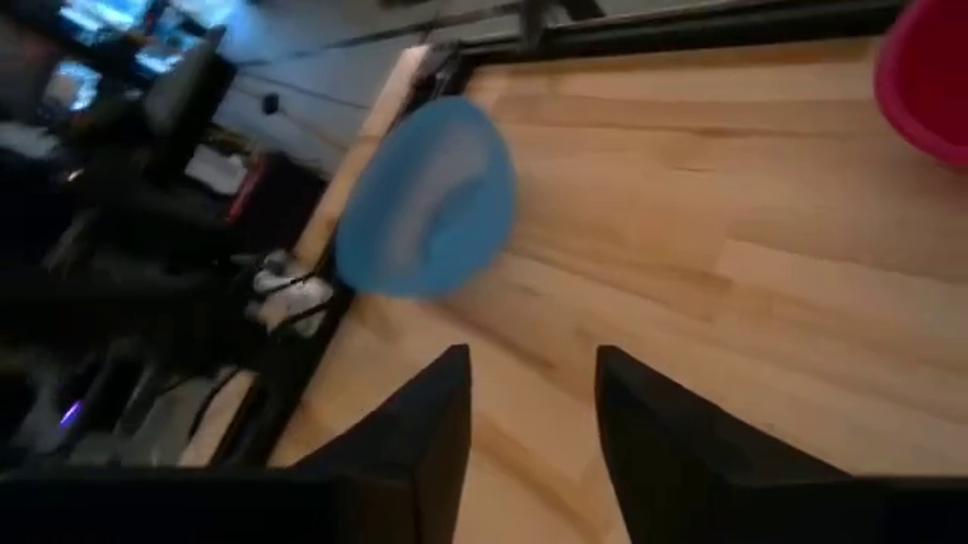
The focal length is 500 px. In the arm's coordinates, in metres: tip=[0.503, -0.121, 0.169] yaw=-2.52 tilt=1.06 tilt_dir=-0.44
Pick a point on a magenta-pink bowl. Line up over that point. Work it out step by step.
Magenta-pink bowl: pixel (930, 76)
Spot straight below the gripper: (762, 457)
Error right in the picture ≈ 0.110 m
Error up in the picture ≈ 0.139 m
Picture right, in the arm's axes = (cos(yaw), sin(yaw)) = (cos(-2.52), sin(-2.52)) = (-0.813, -0.582)
Picture up, in the arm's axes = (-sin(yaw), cos(yaw)) = (0.582, -0.813)
Move = error right · picture right + error up · picture up = 0.110 · (-0.813, -0.582) + 0.139 · (0.582, -0.813) = (-0.009, -0.177) m
New position = tip + move = (0.503, -0.121) + (-0.009, -0.177) = (0.494, -0.298) m
Length of the move = √((-0.009)² + (-0.177)²) = 0.177 m
Already lined up (within 0.02 m)? 0.177 ≥ 0.02, so no
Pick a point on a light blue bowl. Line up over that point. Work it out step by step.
Light blue bowl: pixel (424, 197)
Spot straight below the gripper: (762, 457)
Error right in the picture ≈ -0.223 m
Error up in the picture ≈ 0.246 m
Picture right, in the arm's axes = (cos(yaw), sin(yaw)) = (cos(-2.52), sin(-2.52)) = (-0.813, -0.582)
Picture up, in the arm's axes = (-sin(yaw), cos(yaw)) = (0.582, -0.813)
Move = error right · picture right + error up · picture up = -0.223 · (-0.813, -0.582) + 0.246 · (0.582, -0.813) = (0.324, -0.070) m
New position = tip + move = (0.503, -0.121) + (0.324, -0.070) = (0.827, -0.191) m
Length of the move = √(0.324² + (-0.070)²) = 0.331 m
Already lined up (within 0.02 m)? 0.331 ≥ 0.02, so no
